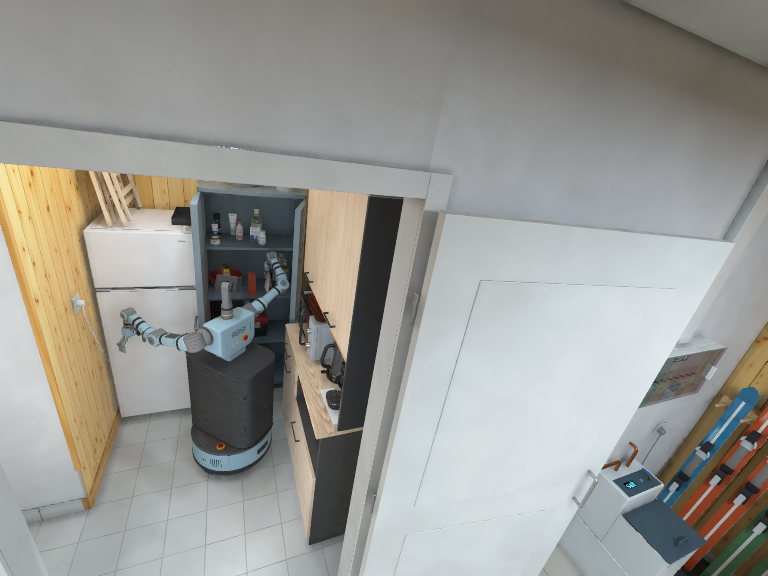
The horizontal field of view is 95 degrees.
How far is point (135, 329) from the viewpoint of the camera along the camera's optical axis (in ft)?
6.829

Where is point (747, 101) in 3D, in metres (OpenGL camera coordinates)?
(1.128, 0.579, -1.096)

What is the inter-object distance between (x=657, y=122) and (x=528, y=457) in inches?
43.84

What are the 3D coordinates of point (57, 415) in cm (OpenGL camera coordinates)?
(-157.2, -61.4, -170.1)

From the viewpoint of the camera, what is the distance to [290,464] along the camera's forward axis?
2436mm

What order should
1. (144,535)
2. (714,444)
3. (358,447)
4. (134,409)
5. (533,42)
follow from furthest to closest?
(134,409) > (714,444) > (144,535) > (358,447) > (533,42)

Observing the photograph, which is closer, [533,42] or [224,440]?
[533,42]

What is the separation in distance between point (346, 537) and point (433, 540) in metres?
0.390

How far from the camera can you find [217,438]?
7.343 feet

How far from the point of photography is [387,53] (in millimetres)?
660

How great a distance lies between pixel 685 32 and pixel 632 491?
2.053 meters

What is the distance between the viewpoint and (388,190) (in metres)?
0.768

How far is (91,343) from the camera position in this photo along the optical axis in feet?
6.825

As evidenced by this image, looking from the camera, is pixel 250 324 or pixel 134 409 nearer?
pixel 250 324

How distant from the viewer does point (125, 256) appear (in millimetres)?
2073

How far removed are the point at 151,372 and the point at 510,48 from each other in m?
2.757

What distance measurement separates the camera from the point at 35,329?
59.17 inches

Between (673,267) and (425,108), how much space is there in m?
0.832

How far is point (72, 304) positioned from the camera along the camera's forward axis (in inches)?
72.16

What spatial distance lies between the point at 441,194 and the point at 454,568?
152.4cm

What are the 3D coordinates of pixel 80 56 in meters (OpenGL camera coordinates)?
(-0.439, 0.335, -0.512)

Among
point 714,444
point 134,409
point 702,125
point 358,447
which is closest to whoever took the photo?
point 702,125

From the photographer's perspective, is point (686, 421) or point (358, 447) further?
point (686, 421)
